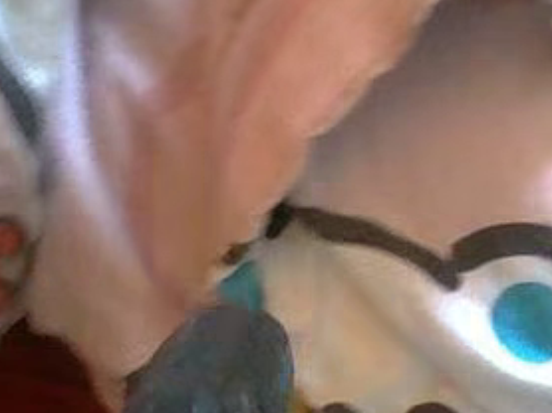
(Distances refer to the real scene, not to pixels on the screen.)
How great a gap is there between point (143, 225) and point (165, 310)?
0.026m

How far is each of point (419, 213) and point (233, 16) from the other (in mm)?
73

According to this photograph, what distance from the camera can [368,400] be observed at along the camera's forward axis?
0.237m

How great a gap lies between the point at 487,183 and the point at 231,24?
0.266ft

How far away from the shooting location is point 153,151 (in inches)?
9.56

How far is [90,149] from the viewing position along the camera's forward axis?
0.248 meters

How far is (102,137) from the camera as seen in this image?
24.9 centimetres

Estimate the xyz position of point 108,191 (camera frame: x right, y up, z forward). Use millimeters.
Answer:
(-48, 4, 247)

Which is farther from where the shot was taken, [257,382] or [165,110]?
[165,110]

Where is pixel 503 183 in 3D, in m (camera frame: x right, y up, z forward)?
(0.063, 0.007, 0.220)

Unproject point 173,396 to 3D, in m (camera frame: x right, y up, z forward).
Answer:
(-0.009, -0.017, 0.074)

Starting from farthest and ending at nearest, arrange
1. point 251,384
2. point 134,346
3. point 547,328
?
1. point 134,346
2. point 547,328
3. point 251,384

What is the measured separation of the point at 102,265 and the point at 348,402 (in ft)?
0.273

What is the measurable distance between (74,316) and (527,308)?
0.455ft

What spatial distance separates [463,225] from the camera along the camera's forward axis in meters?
0.222

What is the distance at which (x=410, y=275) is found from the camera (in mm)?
225

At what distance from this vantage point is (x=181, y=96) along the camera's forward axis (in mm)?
239

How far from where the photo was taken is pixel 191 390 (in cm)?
7.4

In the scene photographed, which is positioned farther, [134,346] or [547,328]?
[134,346]

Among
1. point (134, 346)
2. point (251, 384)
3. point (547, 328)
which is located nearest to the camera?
point (251, 384)

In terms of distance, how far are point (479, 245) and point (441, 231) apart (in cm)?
1.1

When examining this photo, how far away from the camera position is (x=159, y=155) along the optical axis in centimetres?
24.2

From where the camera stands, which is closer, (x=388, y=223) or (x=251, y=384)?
(x=251, y=384)
